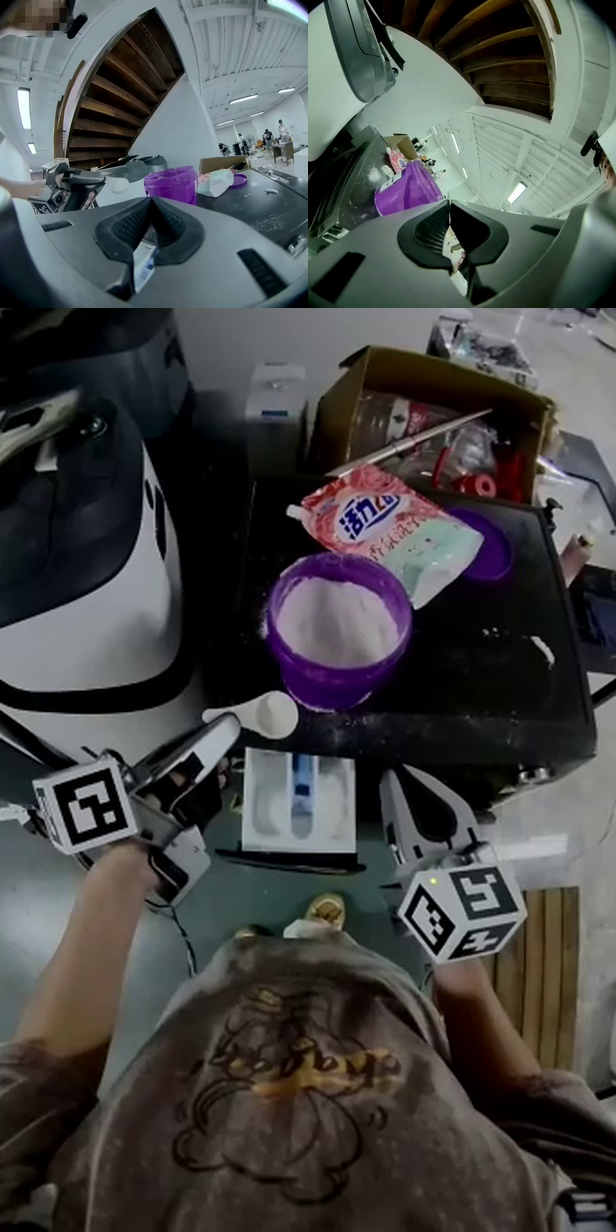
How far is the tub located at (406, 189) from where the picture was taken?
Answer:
0.6 ft
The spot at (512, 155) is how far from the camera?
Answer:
6.9 ft
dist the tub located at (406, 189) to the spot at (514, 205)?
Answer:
12.3 ft
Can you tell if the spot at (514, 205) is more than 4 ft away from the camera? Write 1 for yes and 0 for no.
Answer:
1
